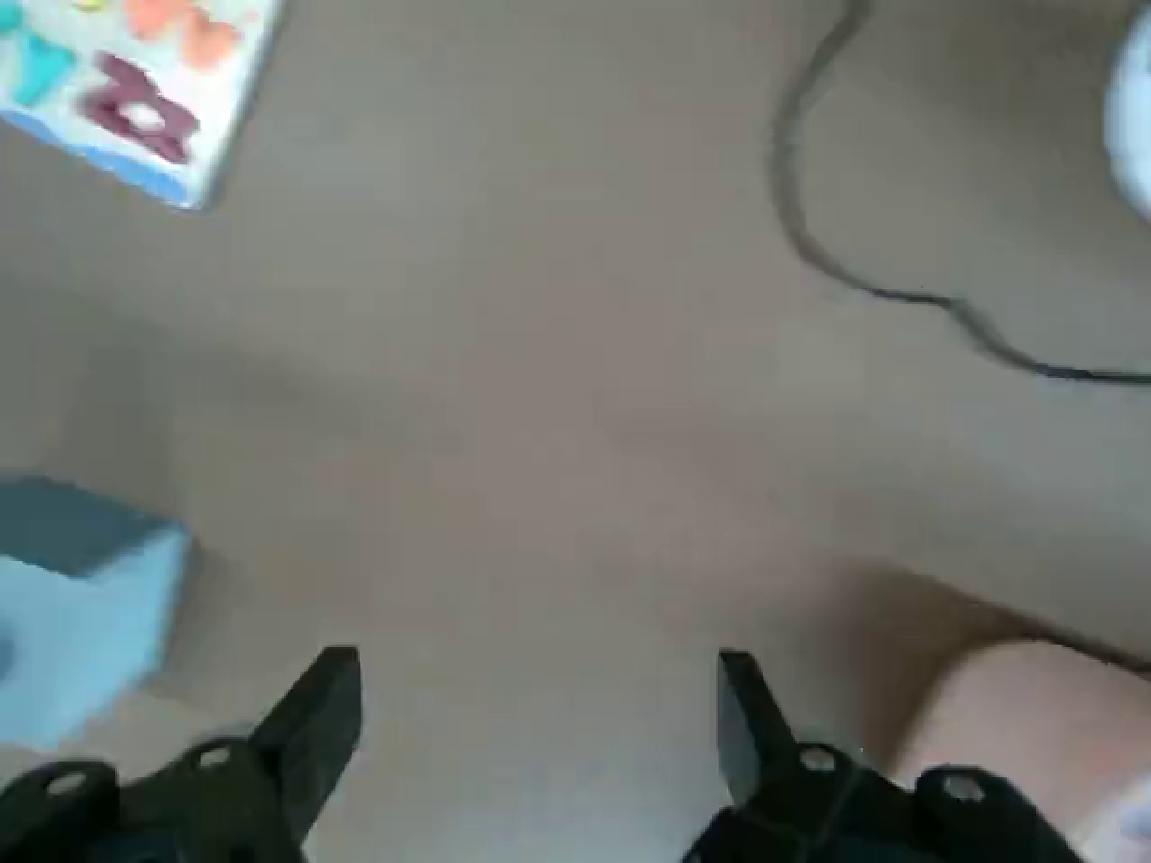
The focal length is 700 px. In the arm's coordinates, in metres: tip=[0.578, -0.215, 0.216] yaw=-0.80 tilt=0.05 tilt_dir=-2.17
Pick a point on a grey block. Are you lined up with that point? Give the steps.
Grey block: at (71, 603)
Where the gripper would land: (566, 466)
Gap right in the picture ≈ -0.221 m
Gap up in the picture ≈ -0.047 m
Picture right, in the arm's axes = (cos(yaw), sin(yaw)) = (cos(-0.80), sin(-0.80)) = (0.697, -0.717)
Picture up, in the arm's axes = (-sin(yaw), cos(yaw)) = (0.717, 0.697)
Move = gap right × picture right + gap up × picture up = -0.221 × (0.697, -0.717) + (-0.047) × (0.717, 0.697) = (-0.188, 0.126) m
New position = tip + move = (0.578, -0.215) + (-0.188, 0.126) = (0.390, -0.089) m
Length of the move = √((-0.188)² + 0.126²) = 0.226 m
Lined up (within 0.02 m)? 0.226 ≥ 0.02, so no
